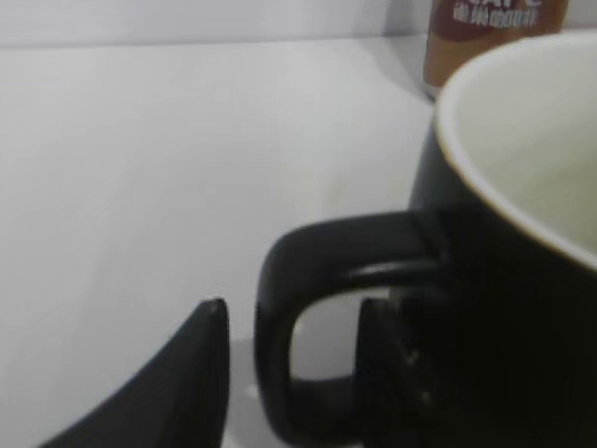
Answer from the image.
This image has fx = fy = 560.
- Estimate depth: the point at (22,100).
a. 605 mm
b. 280 mm
- b. 280 mm
- What's the range from the camera to the point at (384,153)?
a. 594 mm
b. 238 mm
c. 376 mm
d. 151 mm
- b. 238 mm
- Check if the point at (42,309) is closer to camera than the point at (477,118).
a. Yes
b. No
- b. No
